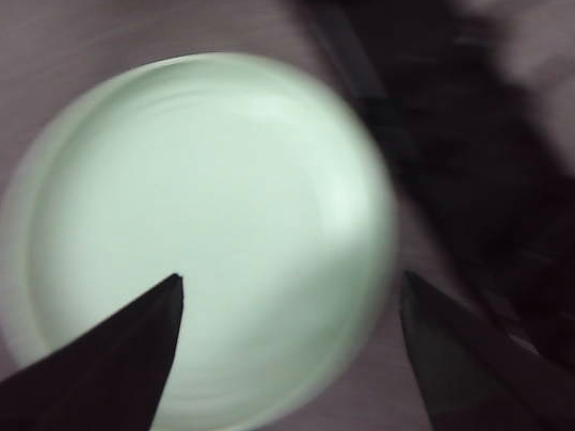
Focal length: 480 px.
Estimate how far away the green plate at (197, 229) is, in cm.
28.9
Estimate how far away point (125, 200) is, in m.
0.28
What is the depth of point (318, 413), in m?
0.29
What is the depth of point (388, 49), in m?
0.33
